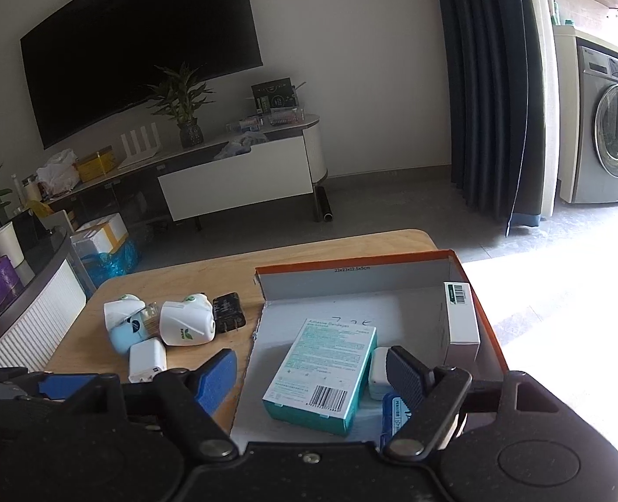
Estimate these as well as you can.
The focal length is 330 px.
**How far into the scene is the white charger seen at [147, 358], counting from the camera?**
roughly 296 millimetres

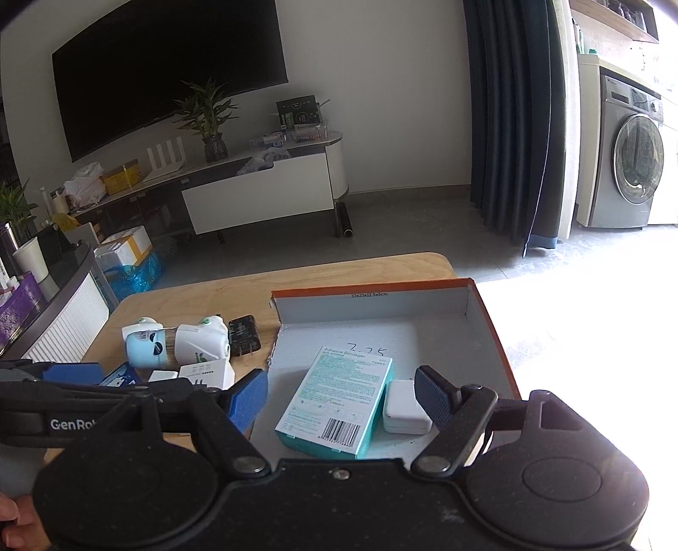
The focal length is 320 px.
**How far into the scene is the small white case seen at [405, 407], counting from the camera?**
roughly 228 millimetres

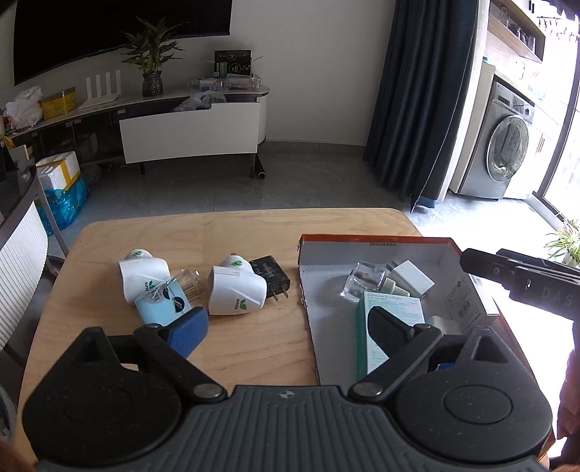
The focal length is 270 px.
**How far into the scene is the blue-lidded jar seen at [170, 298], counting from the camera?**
roughly 228 millimetres

